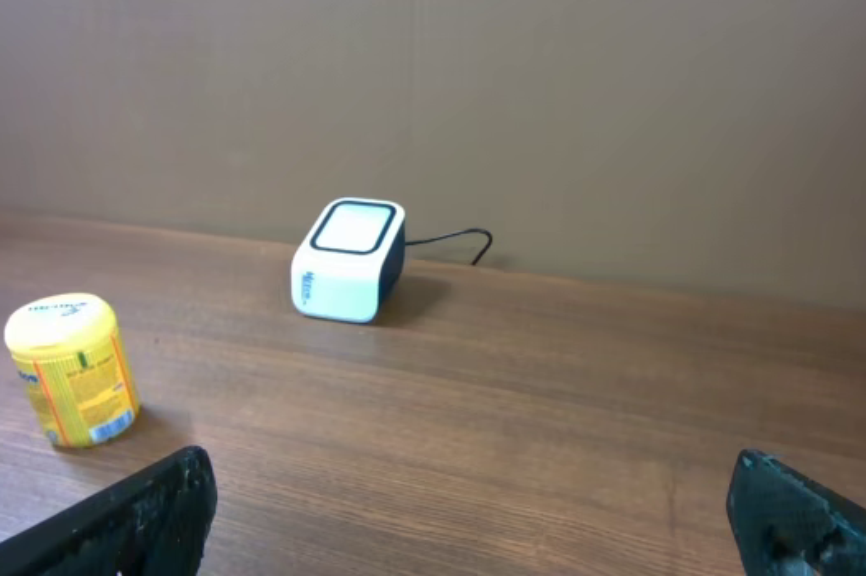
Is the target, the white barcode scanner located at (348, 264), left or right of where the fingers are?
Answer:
left
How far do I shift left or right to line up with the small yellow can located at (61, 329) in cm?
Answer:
26 centimetres to the left
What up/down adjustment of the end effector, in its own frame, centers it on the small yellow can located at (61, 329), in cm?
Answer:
9 centimetres down
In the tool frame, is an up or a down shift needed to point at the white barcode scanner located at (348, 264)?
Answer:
down
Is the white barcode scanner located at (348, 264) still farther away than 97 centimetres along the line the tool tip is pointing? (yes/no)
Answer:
no
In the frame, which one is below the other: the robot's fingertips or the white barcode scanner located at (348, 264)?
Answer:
the robot's fingertips
